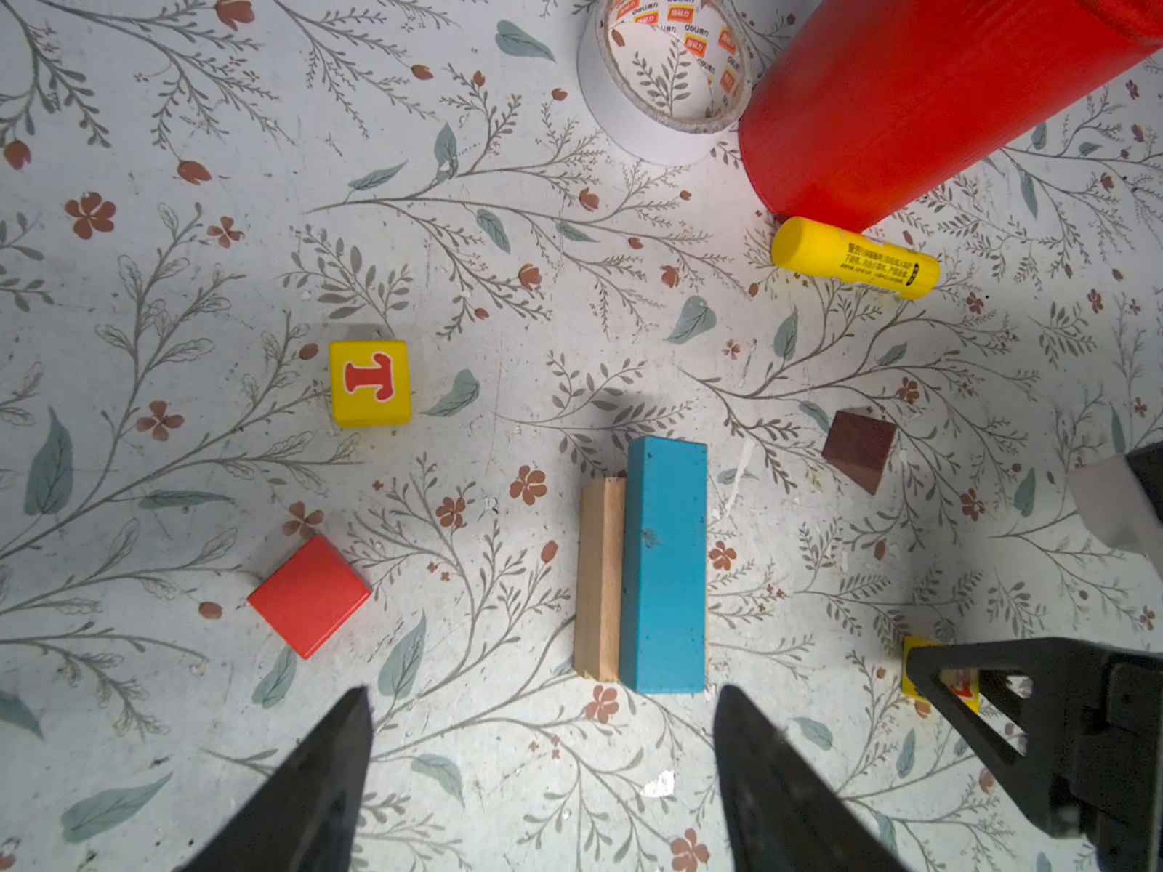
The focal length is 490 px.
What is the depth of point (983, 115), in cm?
20.5
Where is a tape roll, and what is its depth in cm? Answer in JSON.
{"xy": [664, 59], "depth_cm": 28.0}
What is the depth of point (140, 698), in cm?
17.2
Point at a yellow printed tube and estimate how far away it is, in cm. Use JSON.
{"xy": [819, 249], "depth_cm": 26.2}
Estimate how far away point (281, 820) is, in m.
0.064
